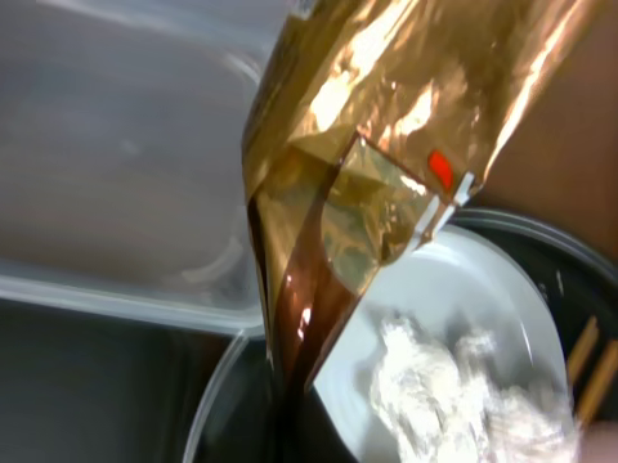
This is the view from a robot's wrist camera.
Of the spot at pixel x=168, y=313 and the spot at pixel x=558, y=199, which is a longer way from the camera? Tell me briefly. That's the spot at pixel x=558, y=199.
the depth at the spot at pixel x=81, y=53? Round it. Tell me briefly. 0.25 m from the camera.
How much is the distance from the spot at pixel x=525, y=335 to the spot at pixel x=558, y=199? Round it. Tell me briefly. Somewhere around 0.11 m.
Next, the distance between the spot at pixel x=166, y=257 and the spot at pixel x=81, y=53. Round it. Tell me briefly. It's about 0.14 m.
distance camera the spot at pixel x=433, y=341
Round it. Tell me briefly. I'd say 0.27 m.
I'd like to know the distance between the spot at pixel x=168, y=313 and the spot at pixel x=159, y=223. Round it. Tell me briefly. Roughly 0.05 m in a straight line.
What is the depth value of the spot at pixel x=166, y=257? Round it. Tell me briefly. 0.25 m, roughly.
